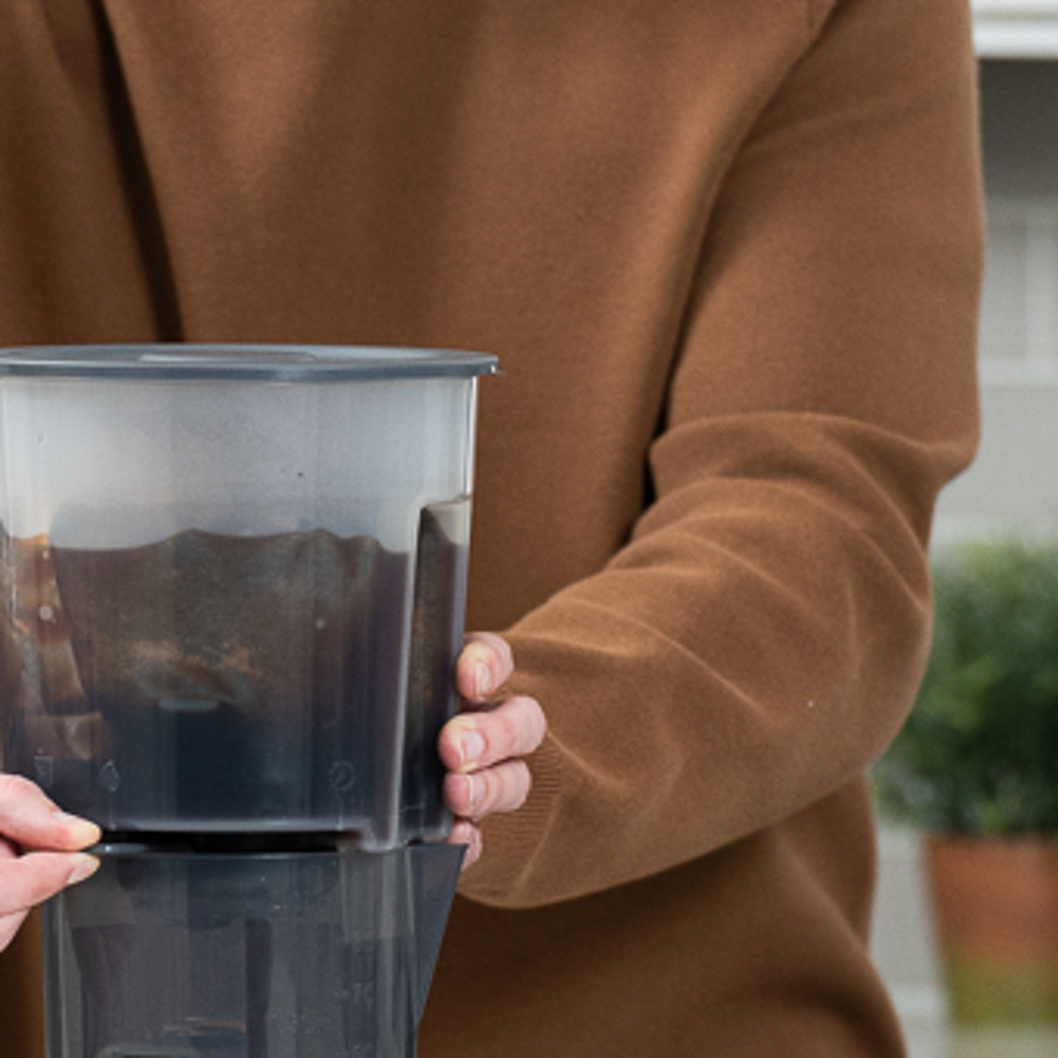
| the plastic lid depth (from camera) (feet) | 3.9 |
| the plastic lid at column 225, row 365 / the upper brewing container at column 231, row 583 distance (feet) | 0.2 |
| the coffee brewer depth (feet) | 4.0 |
